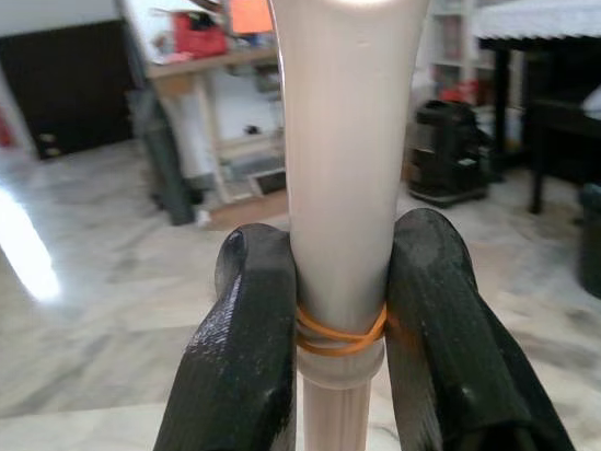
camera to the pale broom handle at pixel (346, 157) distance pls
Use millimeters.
71
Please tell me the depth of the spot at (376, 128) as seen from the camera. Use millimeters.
70
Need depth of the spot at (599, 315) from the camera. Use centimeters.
111
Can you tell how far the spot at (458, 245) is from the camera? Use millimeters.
98
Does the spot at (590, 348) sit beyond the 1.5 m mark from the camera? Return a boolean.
false
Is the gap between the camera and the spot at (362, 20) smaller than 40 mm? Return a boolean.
false
